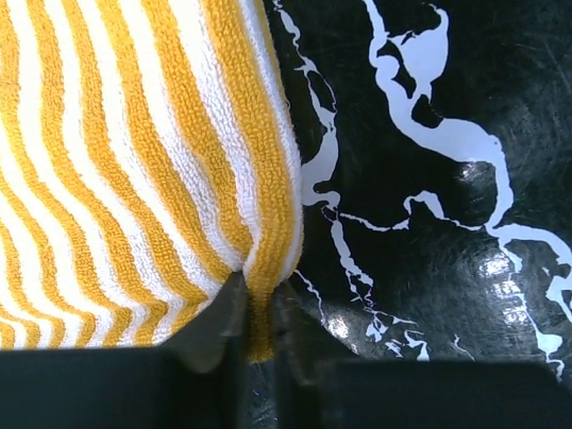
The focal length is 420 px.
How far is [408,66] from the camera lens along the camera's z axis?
125mm

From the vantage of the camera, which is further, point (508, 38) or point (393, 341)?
point (393, 341)

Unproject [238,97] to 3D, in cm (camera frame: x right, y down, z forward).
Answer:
(-1.4, -3.5, 12.5)

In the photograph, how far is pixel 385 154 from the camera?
0.437ft

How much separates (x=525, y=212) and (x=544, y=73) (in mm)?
39

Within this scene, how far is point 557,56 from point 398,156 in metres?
0.048

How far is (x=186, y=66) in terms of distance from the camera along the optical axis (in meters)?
0.128

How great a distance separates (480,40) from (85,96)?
124 millimetres

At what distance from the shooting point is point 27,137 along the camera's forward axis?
147 mm

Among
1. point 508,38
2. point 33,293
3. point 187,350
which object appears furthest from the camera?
point 33,293

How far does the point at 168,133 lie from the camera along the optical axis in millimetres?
135

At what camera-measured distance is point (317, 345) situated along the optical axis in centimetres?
8.3

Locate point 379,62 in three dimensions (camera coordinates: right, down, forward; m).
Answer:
(0.028, -0.046, 0.127)

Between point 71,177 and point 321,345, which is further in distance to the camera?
point 71,177

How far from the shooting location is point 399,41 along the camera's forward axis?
12.4 cm

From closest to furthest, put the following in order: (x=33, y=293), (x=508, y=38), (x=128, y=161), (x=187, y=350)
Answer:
1. (x=187, y=350)
2. (x=508, y=38)
3. (x=128, y=161)
4. (x=33, y=293)

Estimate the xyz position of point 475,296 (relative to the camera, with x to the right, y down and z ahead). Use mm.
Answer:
(62, 27, 136)

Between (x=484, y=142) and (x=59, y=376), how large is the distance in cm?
12.5

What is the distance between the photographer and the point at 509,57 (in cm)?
11.8

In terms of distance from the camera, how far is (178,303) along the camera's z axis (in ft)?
0.503

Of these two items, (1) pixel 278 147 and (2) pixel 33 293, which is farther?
(2) pixel 33 293
